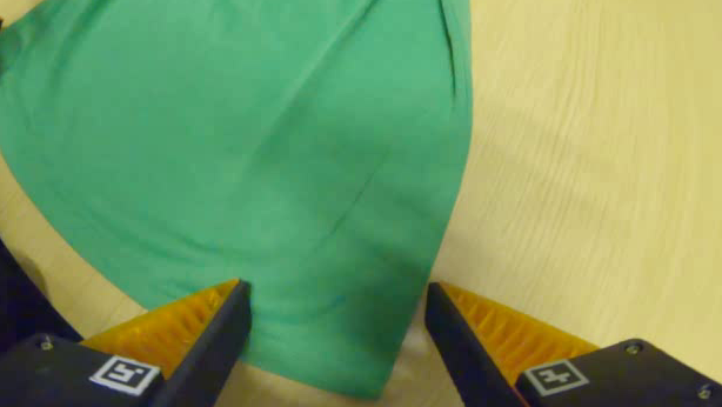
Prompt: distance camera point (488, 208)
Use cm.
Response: Around 16.2 centimeters

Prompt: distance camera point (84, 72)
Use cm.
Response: Around 17.7 centimeters

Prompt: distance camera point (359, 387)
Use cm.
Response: Around 13.7 centimeters

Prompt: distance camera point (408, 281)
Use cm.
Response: Around 15.1 centimeters

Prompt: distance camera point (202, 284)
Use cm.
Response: Around 14.7 centimeters

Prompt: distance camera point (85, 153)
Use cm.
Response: Around 16.1 centimeters

